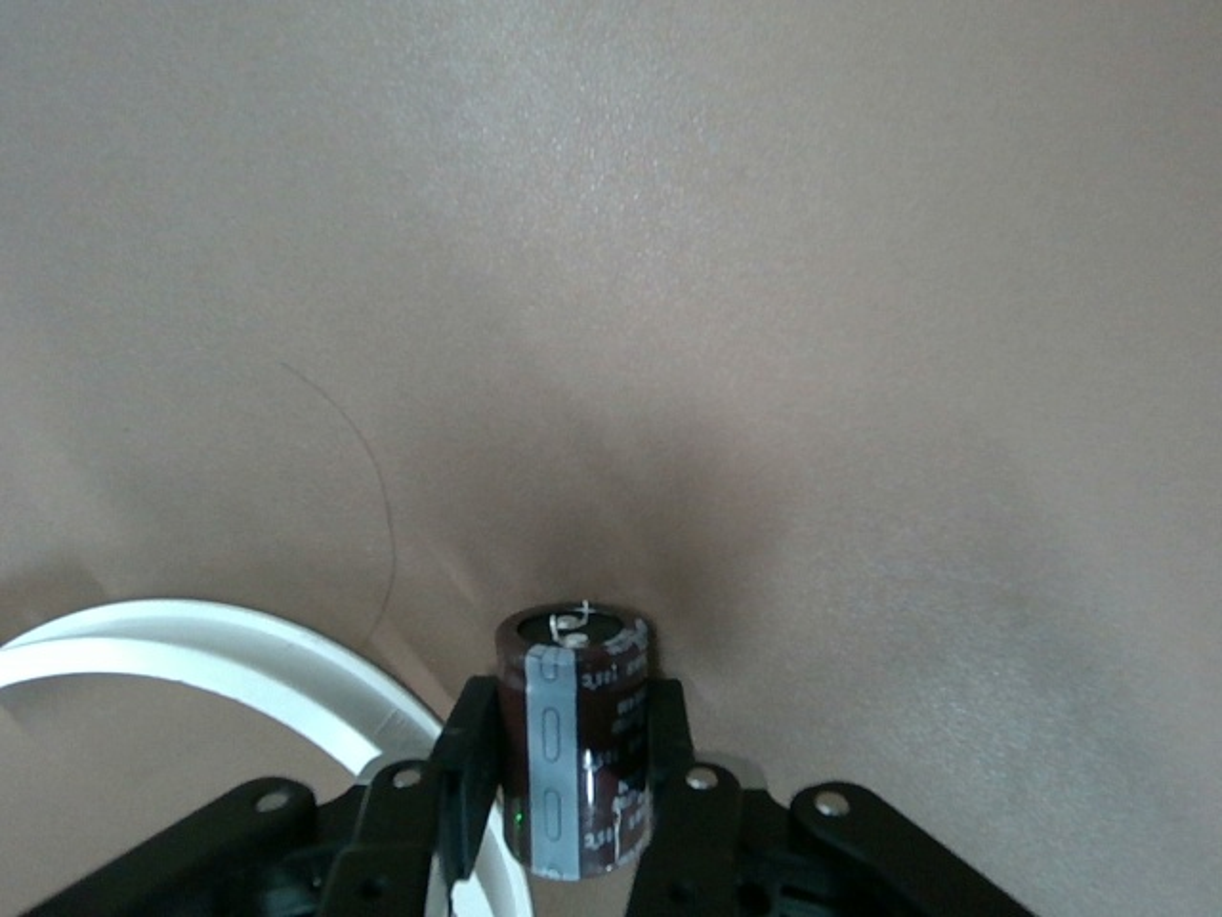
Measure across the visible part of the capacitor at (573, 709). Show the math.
Physical size ≈ 5.2 cm
Edge pixels: (572, 602), (575, 879)
Size in the image = √((575 - 572)² + (879 - 602)²) = 277 px
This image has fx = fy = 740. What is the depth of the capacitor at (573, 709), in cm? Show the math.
Distance from the camera = focal length × physical size / size in the image = 740 × 5.2 / 277 = 13.9 cm
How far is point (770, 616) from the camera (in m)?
0.16
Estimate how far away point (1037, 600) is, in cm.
15.1
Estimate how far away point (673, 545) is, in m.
0.16
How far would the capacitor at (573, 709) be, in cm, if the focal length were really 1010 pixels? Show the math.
Distance from the camera = focal length × physical size / size in the image = 1010 × 5.2 / 277 = 19.0 cm
